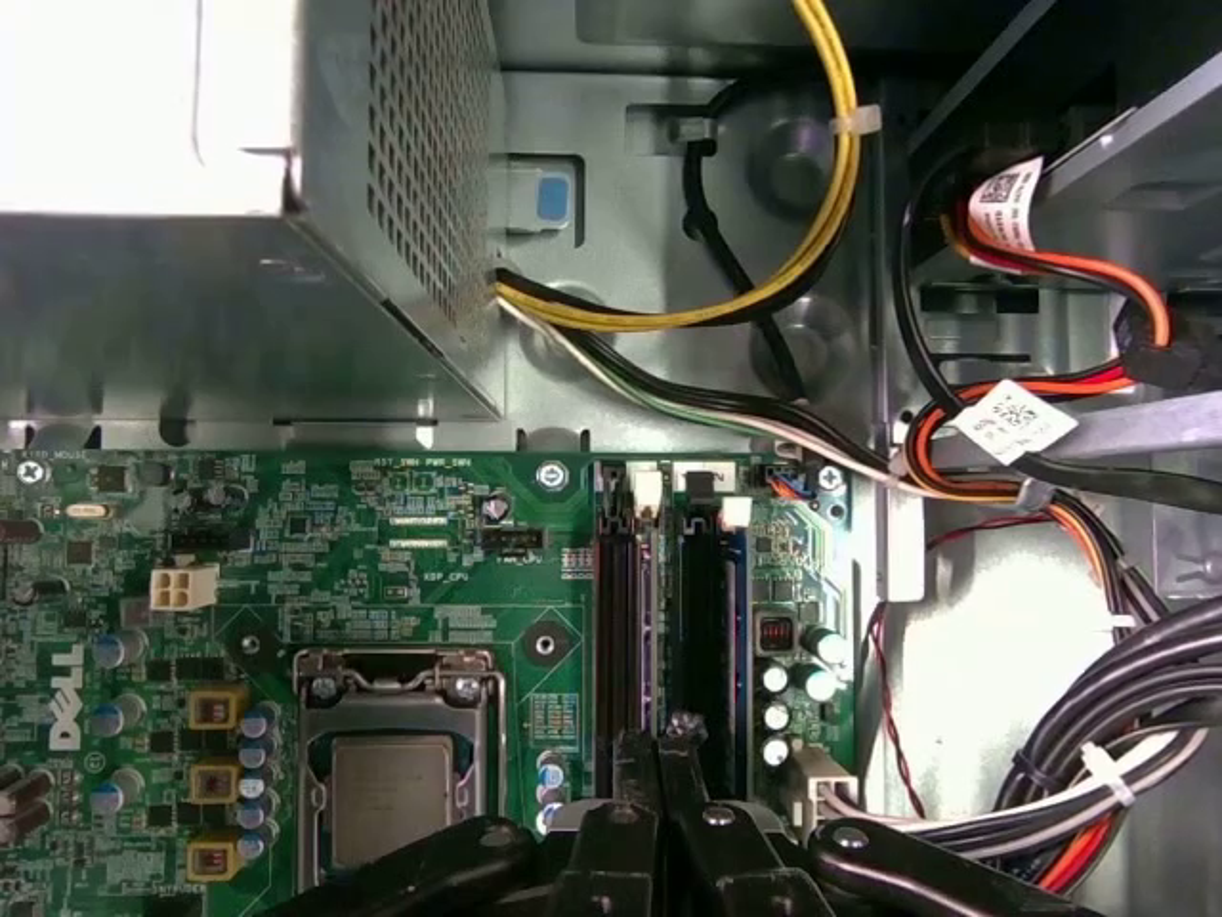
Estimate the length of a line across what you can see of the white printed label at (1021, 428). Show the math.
True span ≈ 1.3 cm
Endpoints: (982, 399), (1044, 446)
Span in the image = sqrt((1044 - 982)^2 + (446 - 399)^2) = 78 px
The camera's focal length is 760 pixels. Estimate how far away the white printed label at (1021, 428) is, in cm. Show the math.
Distance = focal length * true span / span in the image = 760 * 1.3 / 78 = 12.7 cm
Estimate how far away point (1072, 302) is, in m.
0.21
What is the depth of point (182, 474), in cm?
19.4
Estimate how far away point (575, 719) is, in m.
0.19
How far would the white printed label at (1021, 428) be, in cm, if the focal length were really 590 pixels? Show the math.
Distance = focal length * true span / span in the image = 590 * 1.3 / 78 = 9.8 cm
